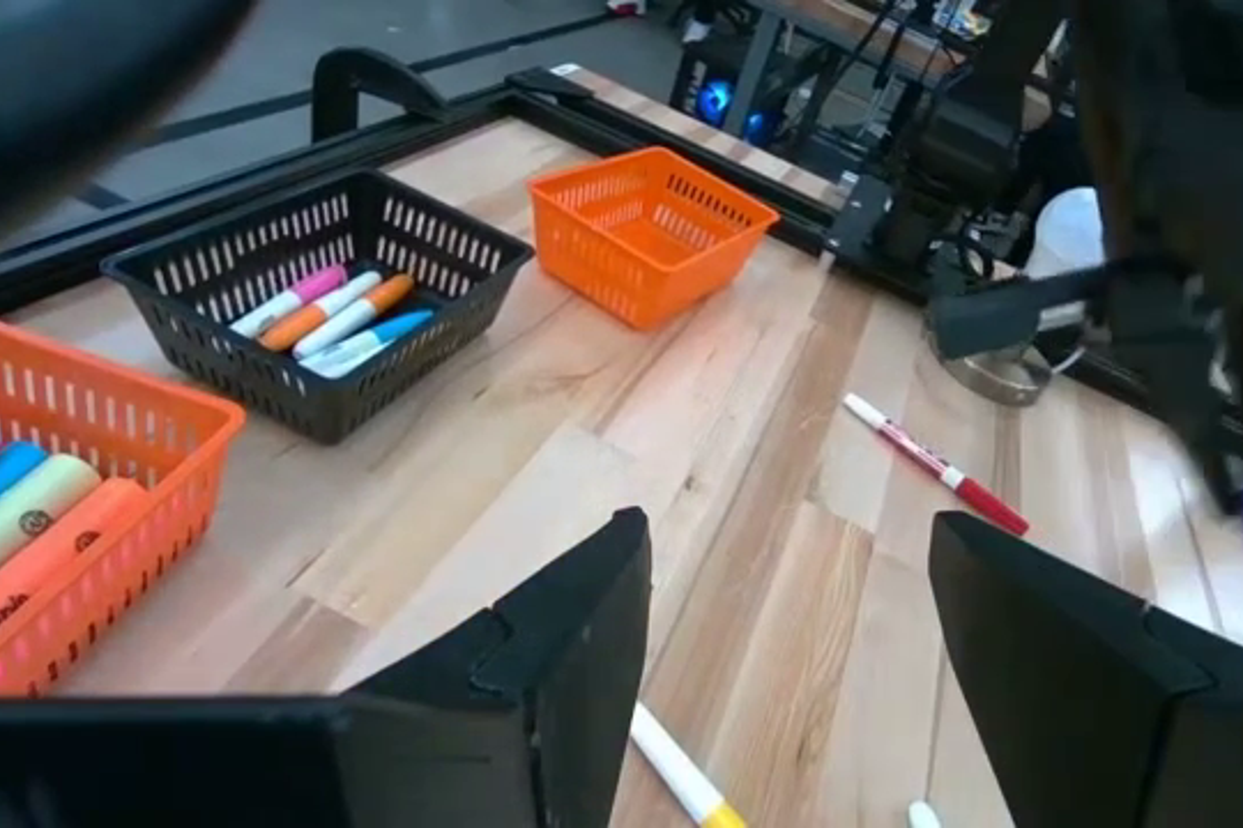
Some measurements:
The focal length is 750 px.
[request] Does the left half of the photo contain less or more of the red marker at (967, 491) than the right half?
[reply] less
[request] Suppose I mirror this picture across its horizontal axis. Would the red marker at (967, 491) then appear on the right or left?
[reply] right
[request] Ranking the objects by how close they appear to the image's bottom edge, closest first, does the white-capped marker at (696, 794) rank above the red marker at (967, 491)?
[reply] yes
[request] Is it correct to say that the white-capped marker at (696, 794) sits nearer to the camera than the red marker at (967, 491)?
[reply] yes
